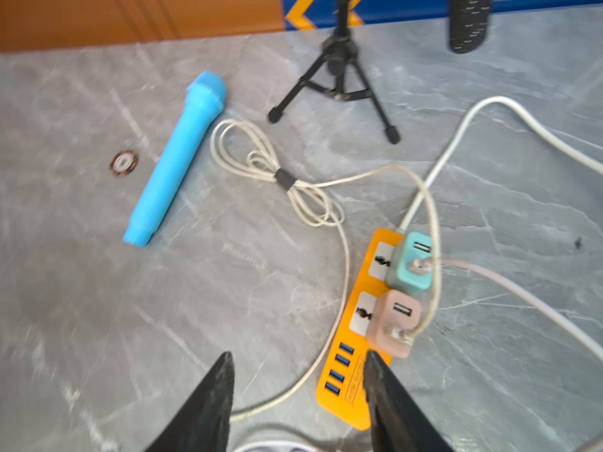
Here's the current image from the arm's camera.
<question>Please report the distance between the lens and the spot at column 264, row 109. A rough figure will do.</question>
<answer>about 37 centimetres</answer>
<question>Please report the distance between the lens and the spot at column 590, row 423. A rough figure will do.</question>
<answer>about 21 centimetres</answer>
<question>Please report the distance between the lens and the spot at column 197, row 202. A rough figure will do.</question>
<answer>about 32 centimetres</answer>
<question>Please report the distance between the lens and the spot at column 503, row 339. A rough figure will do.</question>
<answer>about 24 centimetres</answer>
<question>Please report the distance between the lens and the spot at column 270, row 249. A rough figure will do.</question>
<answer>about 29 centimetres</answer>
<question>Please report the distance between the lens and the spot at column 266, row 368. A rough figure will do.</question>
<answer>about 25 centimetres</answer>
